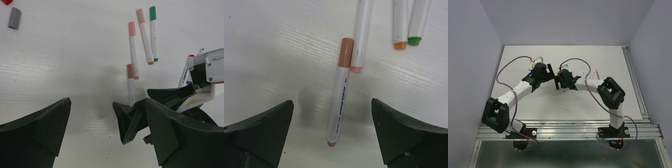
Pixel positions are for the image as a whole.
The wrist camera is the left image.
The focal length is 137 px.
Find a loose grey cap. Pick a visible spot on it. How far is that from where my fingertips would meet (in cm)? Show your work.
Where the fingertips would meet: at (107, 100), depth ≈ 14.9 cm
Loose grey cap: at (14, 18), depth ≈ 21.2 cm
Forward = object depth - fingertip depth = 21.2 - 14.9 = 6.3 cm
Right of the fingertips ≈ -14.7 cm
Down from the fingertips ≈ -12.2 cm
Distance = √(forward² + right² + down²) = √(6.3² + (-14.7)² + (-12.2)²) = 20.1 cm
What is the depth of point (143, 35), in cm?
29.9
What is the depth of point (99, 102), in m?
0.27
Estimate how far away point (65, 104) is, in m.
0.14
